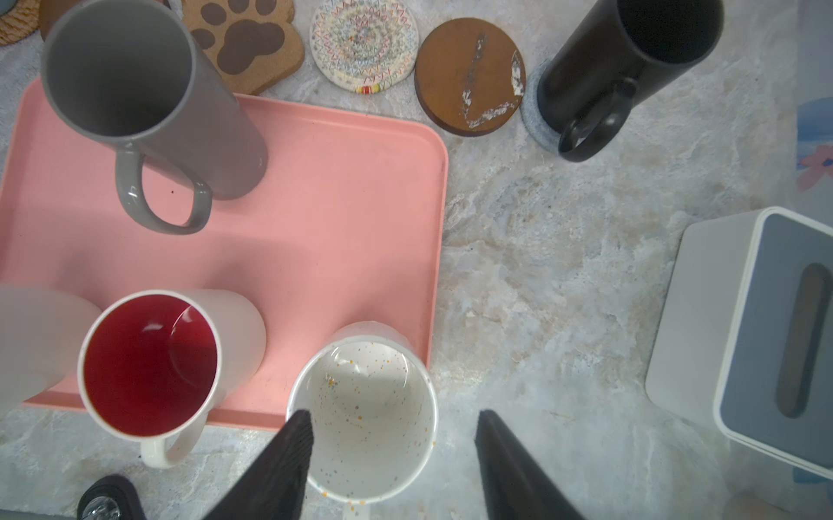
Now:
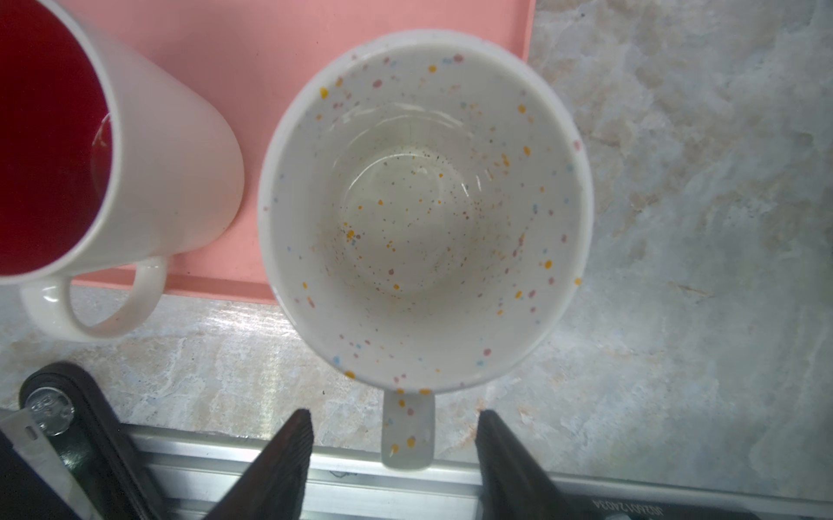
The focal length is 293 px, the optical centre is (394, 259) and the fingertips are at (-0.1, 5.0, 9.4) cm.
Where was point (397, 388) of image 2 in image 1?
[348, 500]
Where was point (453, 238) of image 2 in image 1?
[397, 385]
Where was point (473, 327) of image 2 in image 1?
[394, 460]
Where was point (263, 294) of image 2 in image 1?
[270, 423]
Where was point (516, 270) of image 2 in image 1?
[417, 425]
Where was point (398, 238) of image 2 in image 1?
[362, 384]
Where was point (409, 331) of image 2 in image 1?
[361, 459]
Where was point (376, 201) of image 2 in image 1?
[348, 361]
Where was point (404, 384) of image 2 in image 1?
[351, 498]
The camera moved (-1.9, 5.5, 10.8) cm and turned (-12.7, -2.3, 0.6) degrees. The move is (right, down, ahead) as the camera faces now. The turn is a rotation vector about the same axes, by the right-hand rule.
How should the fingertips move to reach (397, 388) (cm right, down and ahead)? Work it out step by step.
Match in image 1: (348, 500)
Lens distortion: small
Corrected for the turn = (348, 500) rotated by (12.7, 2.3, -0.6) degrees = (367, 406)
Disparity in x = 367 - 397 = -30 px
Pixels from centre = 367 - 394 = -27 px
Depth = (focal length * move right - pixels from centre * move ahead) / disparity = (293 * (-1.9) - (-27) * 10.8) / (-30) = (-556.7 - (-291.6)) / (-30) = -265.1 / (-30) = 8.8 cm
Right of the camera: about 0.1 cm
Down from the camera: about 3.6 cm
Offset = (right, down, depth) - fingertips = (0.1, 3.6, 8.8) - (-0.1, 5.0, 9.4) = (0.2, -1.4, -0.6) cm
Between the fingers? maybe
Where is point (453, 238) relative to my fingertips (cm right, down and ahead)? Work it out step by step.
Match in image 1: (397, 385)
Lens distortion: small, but non-square pixels can throw off triangulation
Depth: about 16.3 cm
Right of the camera = (x - centre x) * depth / focal length = (453 - 394) * 16.3 / 293 = 3.3 cm
Down from the camera = (y - centre y) * depth / focal length = (238 - 259) * 16.3 / 293 = -1.2 cm
Offset = (right, down, depth) - fingertips = (3.3, -1.2, 16.3) - (-0.1, 5.0, 9.4) = (3.4, -6.2, 6.9) cm
Between the fingers? no
